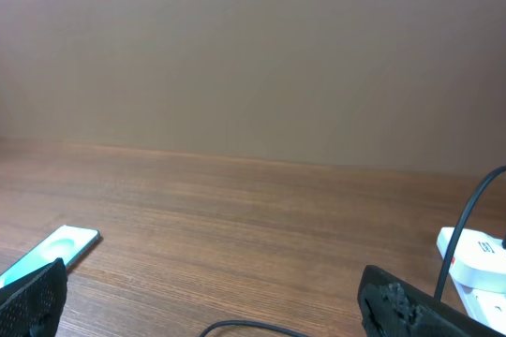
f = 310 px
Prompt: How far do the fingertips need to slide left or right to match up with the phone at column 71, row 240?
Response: My estimate is 19.3 cm left.

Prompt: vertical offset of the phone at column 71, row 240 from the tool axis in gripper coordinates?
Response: You'd move 18.7 cm down.

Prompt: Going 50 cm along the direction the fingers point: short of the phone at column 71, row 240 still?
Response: no

